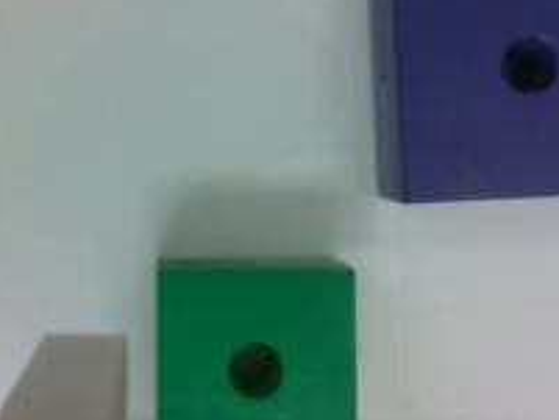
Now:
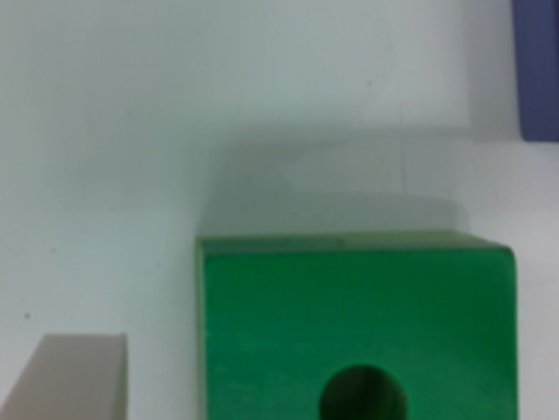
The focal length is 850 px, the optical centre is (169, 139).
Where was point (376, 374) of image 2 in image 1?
[270, 349]
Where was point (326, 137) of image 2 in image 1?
[247, 190]
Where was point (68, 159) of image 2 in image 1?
[72, 202]
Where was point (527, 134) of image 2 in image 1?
[380, 192]
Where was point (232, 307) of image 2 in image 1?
[174, 303]
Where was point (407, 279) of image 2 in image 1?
[286, 287]
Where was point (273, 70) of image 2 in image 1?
[212, 145]
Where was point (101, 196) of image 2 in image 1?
[94, 227]
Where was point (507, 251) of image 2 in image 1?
[351, 271]
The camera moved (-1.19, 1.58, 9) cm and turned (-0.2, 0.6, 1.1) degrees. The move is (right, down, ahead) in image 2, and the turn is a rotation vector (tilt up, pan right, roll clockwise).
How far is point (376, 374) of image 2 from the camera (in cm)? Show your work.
Same point in image 1: (270, 349)
Lens distortion: small
Corrected for the turn = (270, 349) rotated by (0.2, -0.6, -1.1) degrees = (265, 344)
Parallax in x = 265 - 376 = -111 px
Pixels from centre = 265 - 169 = 96 px
Depth = (focal length · move right - pixels from centre · move ahead) / parallax = (850 · (-1.19) - 96 · 9) / (-111) = (-1011.5 - 864) / (-111) = -1875.5 / (-111) = 16.9 cm
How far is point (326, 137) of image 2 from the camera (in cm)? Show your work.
Same point in image 1: (247, 190)
Lens distortion: small
Corrected for the turn = (247, 190) rotated by (0.2, -0.6, -1.1) degrees = (239, 186)
Parallax in x = 239 - 326 = -87 px
Pixels from centre = 239 - 169 = 70 px
Depth = (focal length · move right - pixels from centre · move ahead) / parallax = (850 · (-1.19) - 70 · 9) / (-87) = (-1011.5 - 630) / (-87) = -1641.5 / (-87) = 18.9 cm
